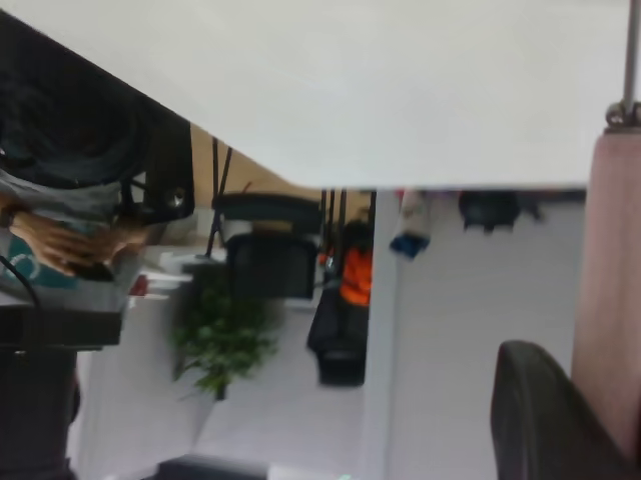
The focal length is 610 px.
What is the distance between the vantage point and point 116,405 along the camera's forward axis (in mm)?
2740

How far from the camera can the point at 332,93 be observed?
40.6 centimetres

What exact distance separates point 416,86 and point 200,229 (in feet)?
7.60

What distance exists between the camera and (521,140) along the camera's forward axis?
472mm

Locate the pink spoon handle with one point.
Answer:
[611,300]

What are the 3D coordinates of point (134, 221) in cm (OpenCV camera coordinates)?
(-47.7, -6.4, 152.6)

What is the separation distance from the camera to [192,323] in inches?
123.55

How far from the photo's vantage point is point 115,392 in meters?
2.74

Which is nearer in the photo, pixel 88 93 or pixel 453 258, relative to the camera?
pixel 88 93

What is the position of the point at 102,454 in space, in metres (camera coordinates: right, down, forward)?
(-0.962, 0.891, 2.655)

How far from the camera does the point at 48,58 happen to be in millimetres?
981

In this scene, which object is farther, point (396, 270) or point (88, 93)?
point (396, 270)

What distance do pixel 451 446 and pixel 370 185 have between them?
3.393 ft

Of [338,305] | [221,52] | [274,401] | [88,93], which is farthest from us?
[274,401]

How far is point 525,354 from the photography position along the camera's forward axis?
117mm

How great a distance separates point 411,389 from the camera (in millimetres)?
1516

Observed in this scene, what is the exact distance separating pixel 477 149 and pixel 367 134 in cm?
9.4

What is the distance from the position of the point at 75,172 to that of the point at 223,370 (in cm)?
218.1
